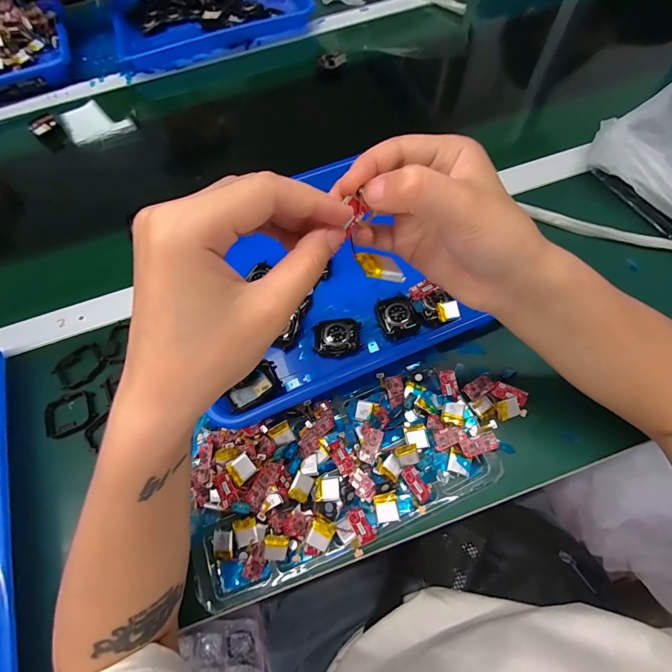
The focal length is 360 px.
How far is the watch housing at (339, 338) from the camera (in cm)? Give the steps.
Edges: (314, 338), (360, 338)
Actual size ≈ 4.4 cm
Size in the image = 360 - 314 = 46 px
Distance = focal length * actual size / size in the image = 360 * 4.4 / 46 = 34.4 cm
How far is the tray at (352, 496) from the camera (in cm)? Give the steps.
Edges: (199, 509), (513, 414)
Actual size ≈ 27.6 cm
Size in the image = sqrt((513 - 199)^2 + (509 - 414)^2) = 328 px
Distance = focal length * actual size / size in the image = 360 * 27.6 / 328 = 30.3 cm
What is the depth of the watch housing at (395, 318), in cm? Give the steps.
Edges: (390, 297), (404, 337)
Actual size ≈ 4.2 cm
Size in the image = sqrt((404 - 390)^2 + (337 - 297)^2) = 42 px
Distance = focal length * actual size / size in the image = 360 * 4.2 / 42 = 36.0 cm
